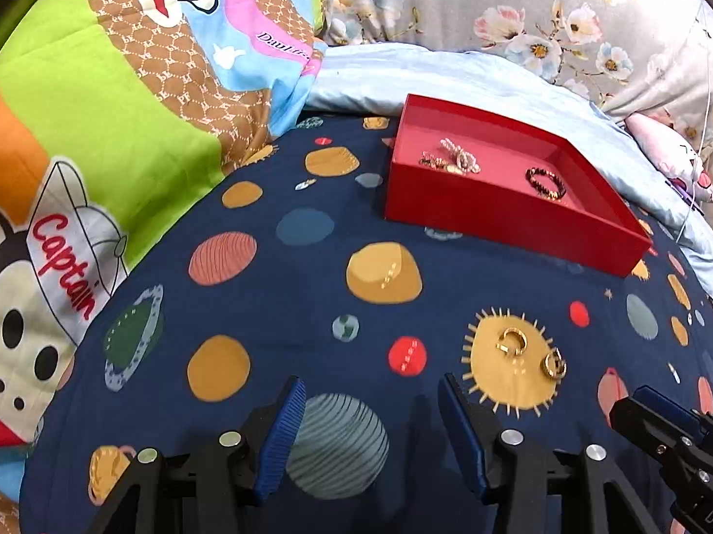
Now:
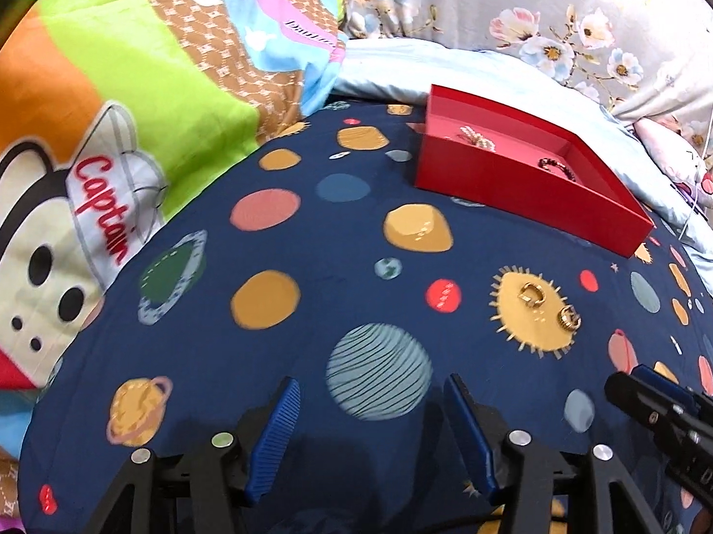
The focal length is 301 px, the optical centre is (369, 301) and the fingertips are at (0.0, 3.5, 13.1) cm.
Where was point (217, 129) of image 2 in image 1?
[174, 168]
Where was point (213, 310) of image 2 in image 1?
[170, 378]
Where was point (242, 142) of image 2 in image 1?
[207, 174]
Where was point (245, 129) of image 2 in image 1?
[207, 161]
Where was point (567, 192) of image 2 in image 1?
[555, 215]
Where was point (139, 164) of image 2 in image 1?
[94, 218]
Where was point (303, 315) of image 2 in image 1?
[255, 386]
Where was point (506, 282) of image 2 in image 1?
[482, 331]
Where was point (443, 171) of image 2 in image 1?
[415, 198]
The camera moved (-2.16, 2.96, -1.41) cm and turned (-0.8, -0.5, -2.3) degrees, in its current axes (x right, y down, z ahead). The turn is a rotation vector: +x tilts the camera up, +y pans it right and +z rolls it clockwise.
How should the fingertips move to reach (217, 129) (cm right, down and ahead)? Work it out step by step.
Same point in image 1: (174, 168)
Lens distortion: too large to triangulate
Depth by eye ≈ 20.0 cm
Right of the camera ≈ -12.9 cm
Down from the camera ≈ -14.6 cm
From the fingertips = (right, down, depth) - fingertips = (-12.9, -14.6, 20.0) - (0.0, 3.5, 13.1) = (-12.9, -18.1, 6.9) cm
Would the fingertips close on that exact spot? no
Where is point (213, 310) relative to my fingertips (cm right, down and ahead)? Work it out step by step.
Same point in image 1: (170, 378)
Lens distortion: too large to triangulate
Depth by eye ≈ 14.2 cm
Right of the camera ≈ -8.2 cm
Down from the camera ≈ 0.5 cm
From the fingertips = (right, down, depth) - fingertips = (-8.2, 0.5, 14.2) - (0.0, 3.5, 13.1) = (-8.2, -3.0, 1.1) cm
Would the fingertips close on that exact spot? no
